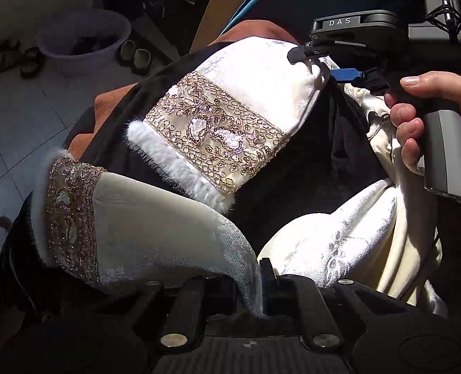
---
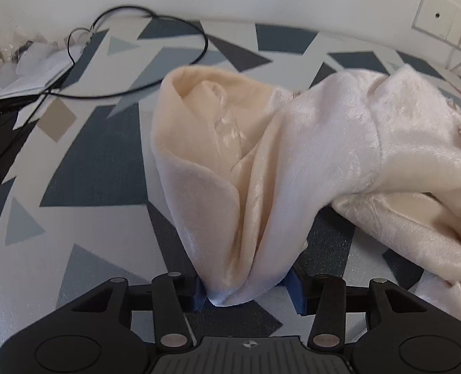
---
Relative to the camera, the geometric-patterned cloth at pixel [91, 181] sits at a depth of 20.5 centimeters.
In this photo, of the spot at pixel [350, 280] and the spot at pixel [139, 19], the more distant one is the spot at pixel [139, 19].
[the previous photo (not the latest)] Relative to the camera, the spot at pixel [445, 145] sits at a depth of 13.5 centimeters.
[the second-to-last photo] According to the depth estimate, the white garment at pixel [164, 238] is 11.5 centimeters from the camera.
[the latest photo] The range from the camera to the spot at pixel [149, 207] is 19.1 centimeters.
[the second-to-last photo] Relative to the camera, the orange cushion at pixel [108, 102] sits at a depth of 25.1 centimeters.
